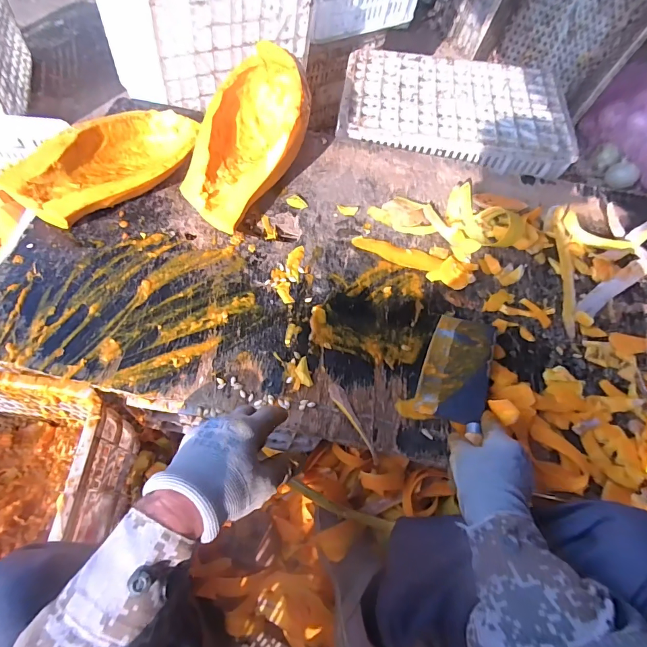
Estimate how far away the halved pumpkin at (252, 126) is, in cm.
65.1
